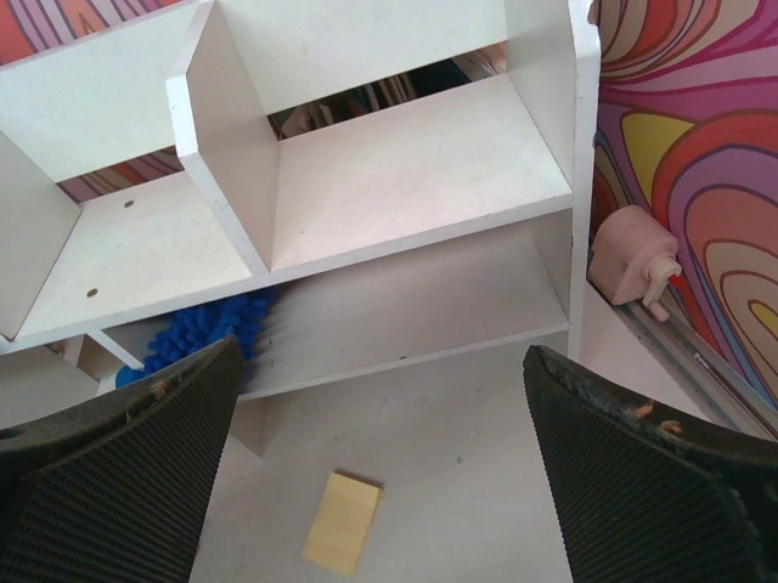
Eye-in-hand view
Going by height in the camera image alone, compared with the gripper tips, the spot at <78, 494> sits lower.
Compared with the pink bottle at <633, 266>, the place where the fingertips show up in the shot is lower.
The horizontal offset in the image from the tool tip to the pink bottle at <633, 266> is 23.5 cm right.
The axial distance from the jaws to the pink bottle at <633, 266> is 23.5 cm.
